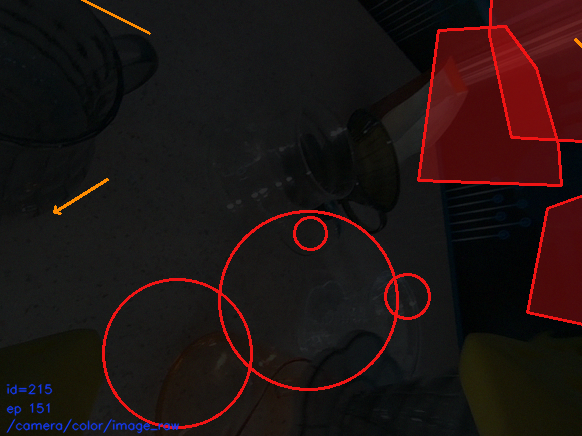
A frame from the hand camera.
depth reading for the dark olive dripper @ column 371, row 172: 41.7 centimeters
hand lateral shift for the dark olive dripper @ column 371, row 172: Right by 10.0 centimeters
